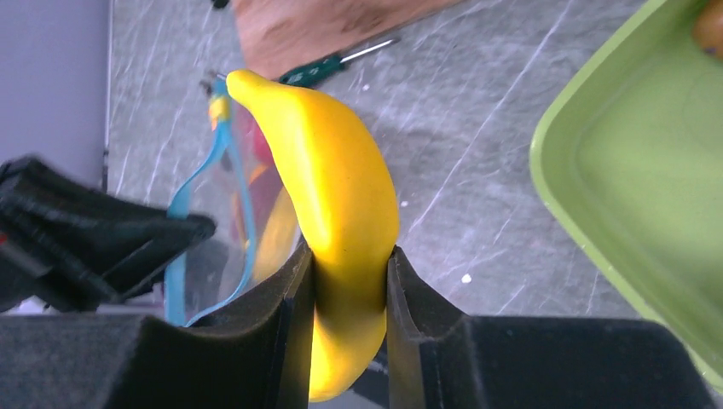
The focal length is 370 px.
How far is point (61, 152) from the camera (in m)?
0.669
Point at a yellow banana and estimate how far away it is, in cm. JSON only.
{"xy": [325, 151], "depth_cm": 11.8}
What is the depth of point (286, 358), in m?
0.072
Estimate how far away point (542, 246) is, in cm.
36.3
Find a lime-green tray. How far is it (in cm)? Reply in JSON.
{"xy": [626, 151], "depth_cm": 32.1}
